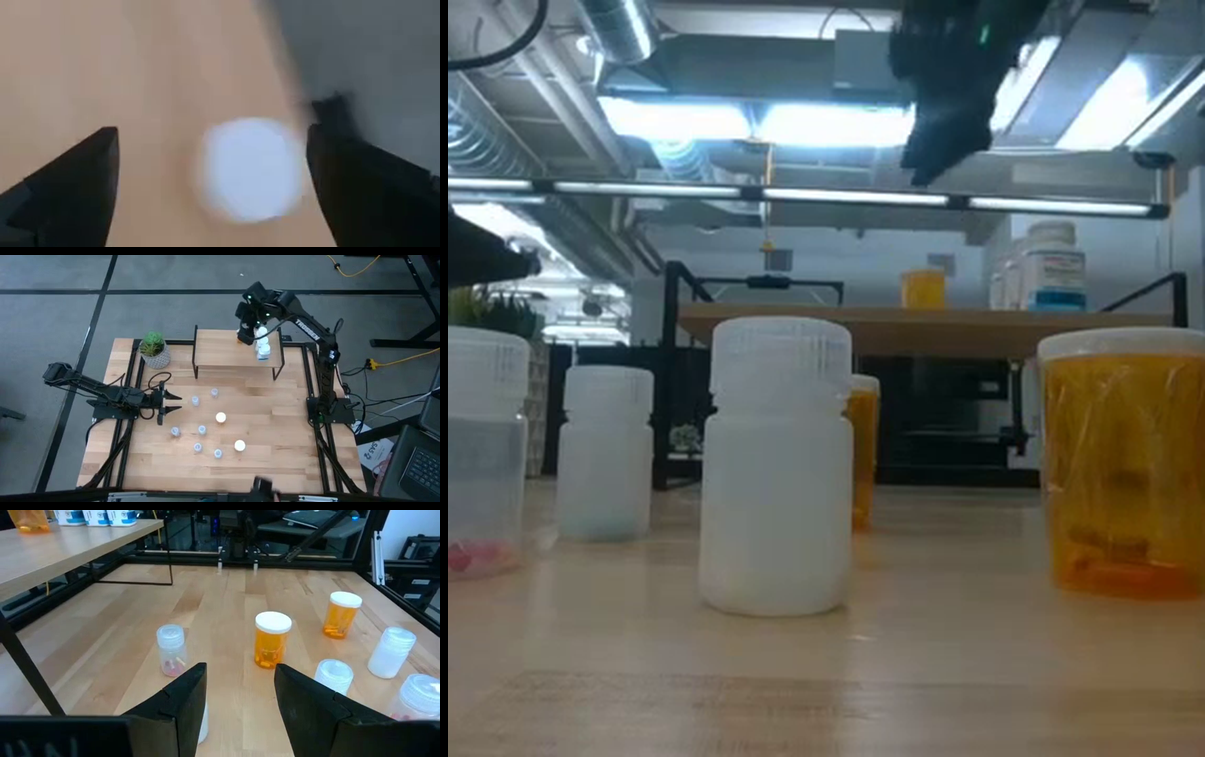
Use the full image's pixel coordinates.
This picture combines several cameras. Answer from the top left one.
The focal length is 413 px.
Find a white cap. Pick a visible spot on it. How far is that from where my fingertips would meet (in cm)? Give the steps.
Where the fingertips would meet: pixel (219, 152), depth ~ 10.9 cm
White cap: pixel (251, 167), depth ~ 17.4 cm
Forward = object depth - fingertip depth = 17.4 - 10.9 = 6.5 cm
Right of the fingertips ~ 2.0 cm
Down from the fingertips ~ 1.7 cm
Distance = sqrt(forward**2 + right**2 + down**2) = sqrt(6.5**2 + 2.0**2 + 1.7**2) = 7.0 cm
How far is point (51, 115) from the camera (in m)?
0.281
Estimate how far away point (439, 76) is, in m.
1.254
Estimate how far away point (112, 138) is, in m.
0.100
